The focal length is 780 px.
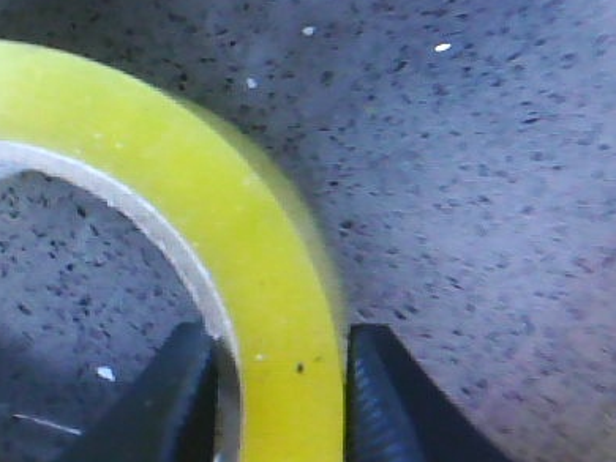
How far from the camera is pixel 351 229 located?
166 millimetres

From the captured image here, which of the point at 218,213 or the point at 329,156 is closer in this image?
the point at 218,213

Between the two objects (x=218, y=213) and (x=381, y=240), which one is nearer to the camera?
(x=218, y=213)

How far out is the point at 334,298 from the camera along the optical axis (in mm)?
105

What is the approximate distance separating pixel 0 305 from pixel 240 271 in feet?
0.273

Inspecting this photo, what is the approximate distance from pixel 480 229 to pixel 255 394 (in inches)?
3.32

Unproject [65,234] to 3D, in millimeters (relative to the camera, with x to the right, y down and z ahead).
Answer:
(-52, 1, 165)

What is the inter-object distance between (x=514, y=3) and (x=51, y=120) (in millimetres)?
109

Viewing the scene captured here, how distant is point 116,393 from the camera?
0.167 metres

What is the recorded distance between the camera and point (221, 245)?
0.103 metres

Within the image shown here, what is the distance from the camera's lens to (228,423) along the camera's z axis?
104 millimetres

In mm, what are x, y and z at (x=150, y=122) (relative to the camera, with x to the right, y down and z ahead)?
(-21, -14, 102)

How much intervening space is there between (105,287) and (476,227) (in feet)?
0.264

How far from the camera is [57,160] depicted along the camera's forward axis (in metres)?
0.101

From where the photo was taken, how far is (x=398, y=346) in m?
0.107

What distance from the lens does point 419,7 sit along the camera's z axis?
0.165m

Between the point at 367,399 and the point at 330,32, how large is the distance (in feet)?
0.290

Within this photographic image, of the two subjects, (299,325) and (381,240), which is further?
(381,240)

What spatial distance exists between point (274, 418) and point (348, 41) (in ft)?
0.288

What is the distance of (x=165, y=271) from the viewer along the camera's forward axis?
0.163 meters

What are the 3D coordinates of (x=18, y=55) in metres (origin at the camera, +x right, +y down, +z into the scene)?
(-0.038, -0.023, 0.100)
